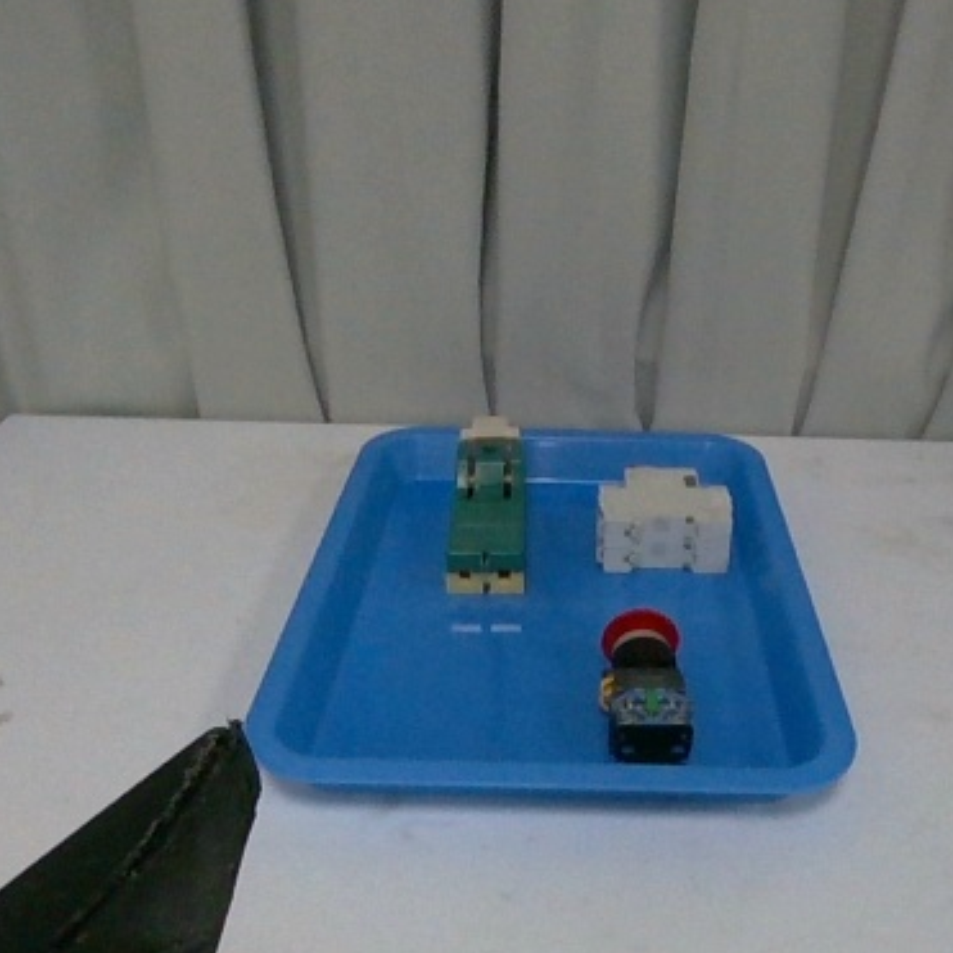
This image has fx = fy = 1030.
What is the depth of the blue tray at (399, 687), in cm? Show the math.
Physical size: about 26.0 cm
Edges: (293, 608), (815, 618)
Size in the image = sqrt((815 - 293)^2 + (618 - 608)^2) = 522 px
Depth = focal length * physical size / size in the image = 1030 * 26.0 / 522 = 51.3 cm
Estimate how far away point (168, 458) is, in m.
0.732
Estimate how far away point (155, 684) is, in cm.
52.0
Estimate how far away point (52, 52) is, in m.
0.621
